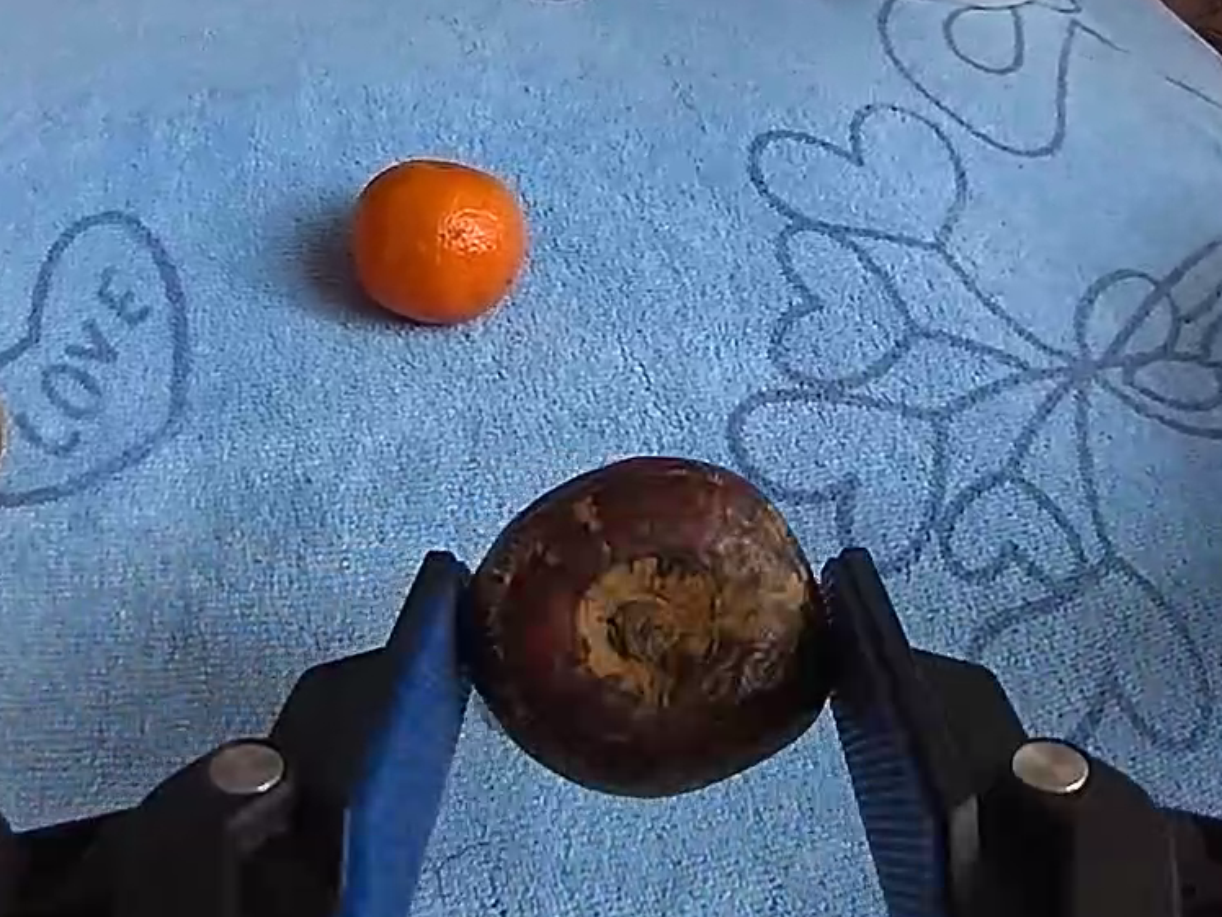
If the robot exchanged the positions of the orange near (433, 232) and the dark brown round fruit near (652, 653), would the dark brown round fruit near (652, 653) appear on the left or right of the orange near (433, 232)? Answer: left
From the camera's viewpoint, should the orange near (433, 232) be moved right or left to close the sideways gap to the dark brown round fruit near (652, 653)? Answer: right
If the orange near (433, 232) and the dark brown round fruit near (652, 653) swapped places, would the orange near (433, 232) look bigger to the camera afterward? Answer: yes
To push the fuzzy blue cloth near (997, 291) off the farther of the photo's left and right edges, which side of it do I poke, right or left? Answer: right
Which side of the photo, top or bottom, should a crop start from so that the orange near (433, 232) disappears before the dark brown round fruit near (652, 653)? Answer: top
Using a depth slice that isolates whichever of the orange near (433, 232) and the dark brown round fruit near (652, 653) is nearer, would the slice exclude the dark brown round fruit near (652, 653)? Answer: no
